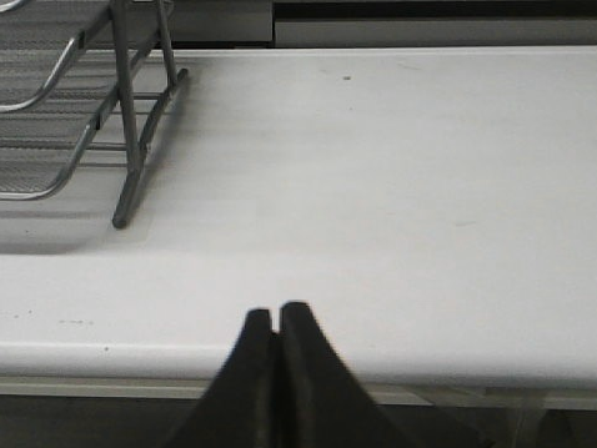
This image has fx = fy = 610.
Which of these two is further from the camera: the spot at pixel column 66, row 378, the spot at pixel column 528, row 144? Reply in plain English. Measured from the camera, the farther of the spot at pixel column 66, row 378 and the spot at pixel column 528, row 144 is the spot at pixel column 528, row 144.
distance the spot at pixel column 61, row 182 and the spot at pixel column 244, row 185
(in centimeters) Reply in plain English. The spot at pixel column 61, row 182 and the spot at pixel column 244, row 185 are 14.5 centimetres apart.
For this image, determine the depth of the spot at pixel column 400, row 257. (in centimeters) Reply in plain English. In camera coordinates, the spot at pixel column 400, row 257 has a depth of 41.8 centimetres.
Which is closer to the camera if you compare the spot at pixel column 275, row 311 and the spot at pixel column 244, row 185? Reply in plain English. Between the spot at pixel column 275, row 311 and the spot at pixel column 244, row 185, the one that comes first in depth is the spot at pixel column 275, row 311.
Is the gap between the camera and the spot at pixel column 43, row 347 smaller than 30 centimetres? Write 1 for yes and 0 for no. 0
At what distance from the camera does the spot at pixel column 61, row 182 appear (centimeters)? Reply in plain English. In camera coordinates, the spot at pixel column 61, row 182 has a depth of 40.0 centimetres.
